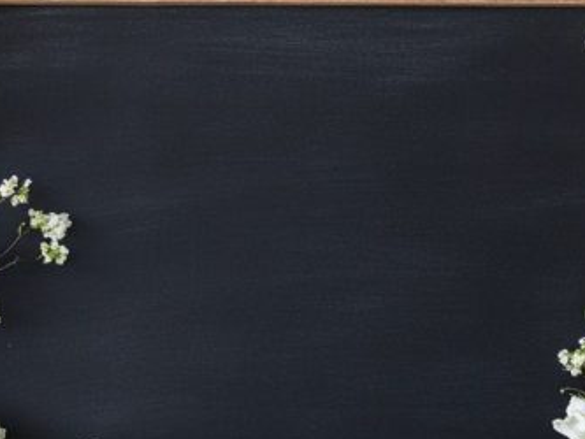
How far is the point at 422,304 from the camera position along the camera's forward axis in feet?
6.41

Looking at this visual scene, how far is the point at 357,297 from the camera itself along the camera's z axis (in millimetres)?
1956

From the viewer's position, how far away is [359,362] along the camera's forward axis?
195 cm

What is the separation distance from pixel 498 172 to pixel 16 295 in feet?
2.01

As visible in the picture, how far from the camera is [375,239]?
1.96 m

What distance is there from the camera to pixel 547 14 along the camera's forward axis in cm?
199

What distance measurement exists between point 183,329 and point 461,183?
0.39 metres

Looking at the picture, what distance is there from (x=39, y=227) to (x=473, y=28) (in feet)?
1.93

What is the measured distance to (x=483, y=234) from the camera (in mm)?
1964

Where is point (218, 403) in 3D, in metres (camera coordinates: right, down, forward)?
(-0.09, 0.22, 1.94)

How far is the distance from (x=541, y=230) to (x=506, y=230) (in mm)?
43

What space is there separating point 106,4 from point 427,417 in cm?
64

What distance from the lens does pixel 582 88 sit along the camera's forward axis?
6.51 feet

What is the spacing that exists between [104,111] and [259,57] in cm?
20

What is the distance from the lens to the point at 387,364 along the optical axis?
76.7 inches

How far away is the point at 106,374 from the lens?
6.35 feet

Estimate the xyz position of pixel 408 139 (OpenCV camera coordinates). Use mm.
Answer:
(144, -99, 1975)

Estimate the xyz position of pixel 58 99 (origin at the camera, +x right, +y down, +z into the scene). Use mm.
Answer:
(-287, -148, 1967)
